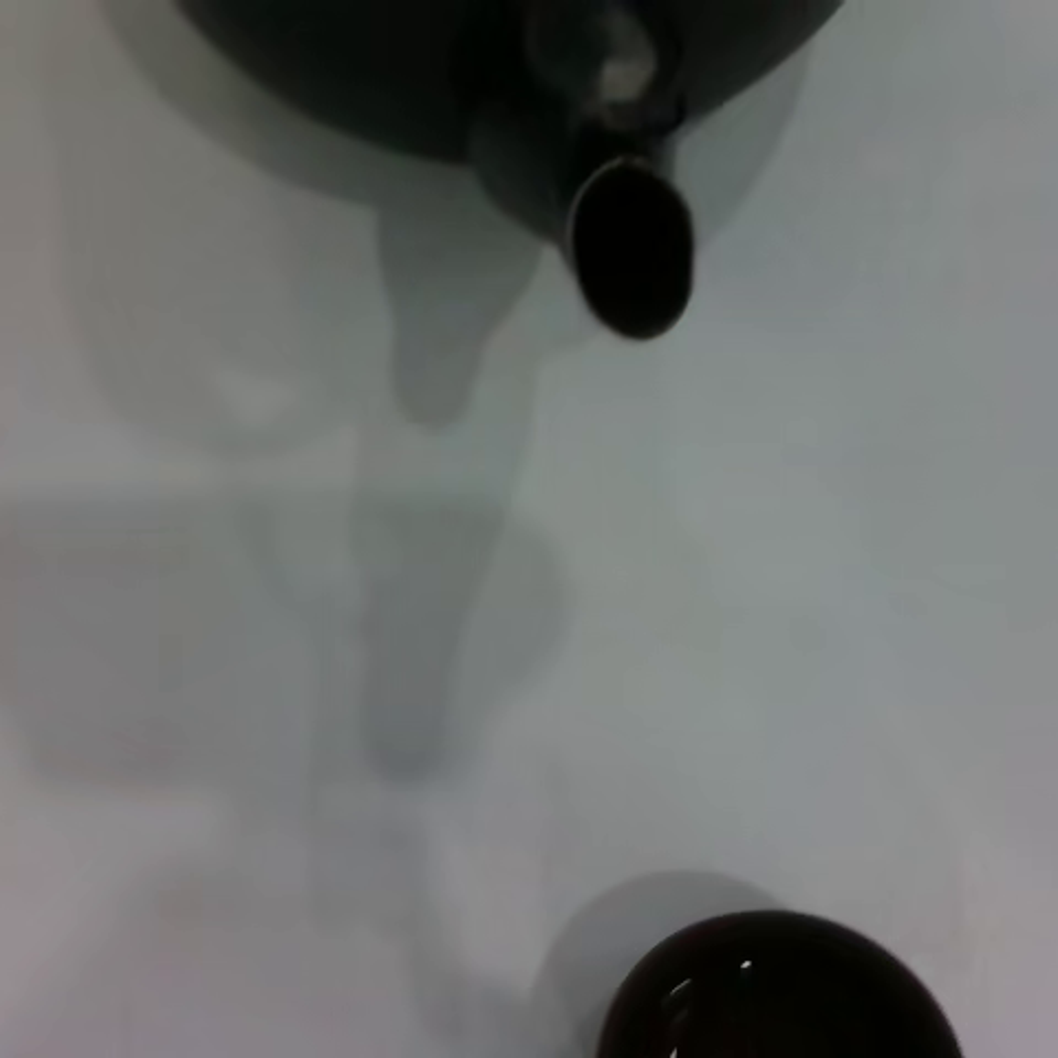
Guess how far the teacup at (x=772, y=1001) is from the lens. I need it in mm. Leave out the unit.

193

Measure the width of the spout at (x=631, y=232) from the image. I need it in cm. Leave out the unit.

1.3

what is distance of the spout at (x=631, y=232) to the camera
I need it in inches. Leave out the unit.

5.6

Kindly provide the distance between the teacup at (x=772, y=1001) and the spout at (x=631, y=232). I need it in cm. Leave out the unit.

11.5

